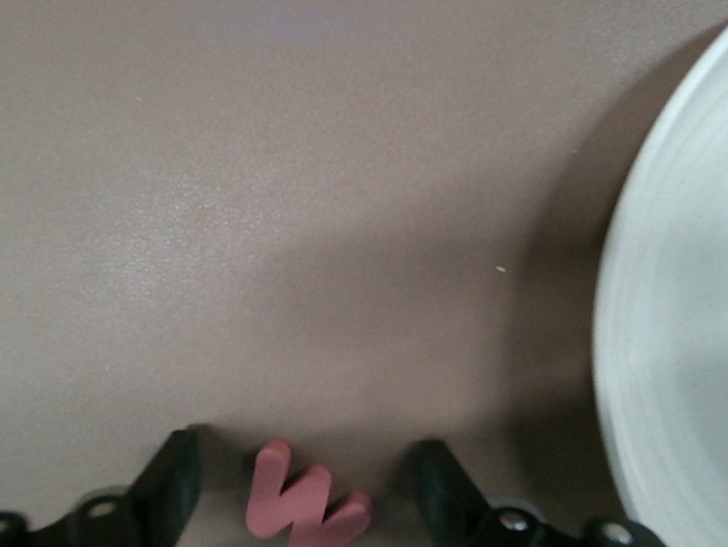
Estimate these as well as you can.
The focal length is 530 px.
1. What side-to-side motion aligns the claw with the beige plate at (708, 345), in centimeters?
10.3 cm to the right.
